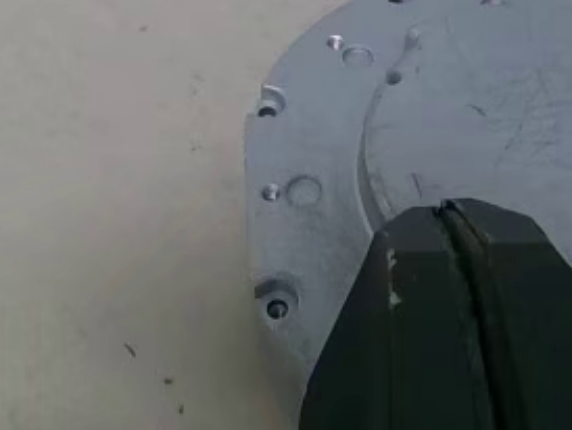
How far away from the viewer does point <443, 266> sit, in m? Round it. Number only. 0.08
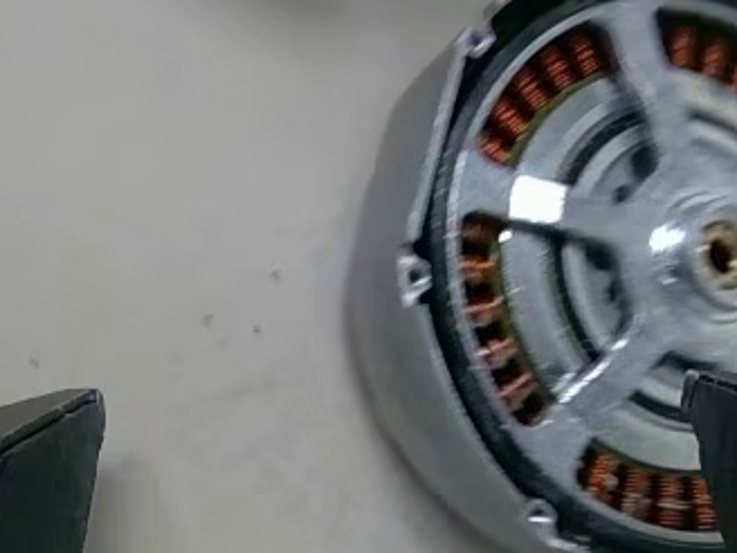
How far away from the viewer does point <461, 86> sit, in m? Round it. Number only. 0.12
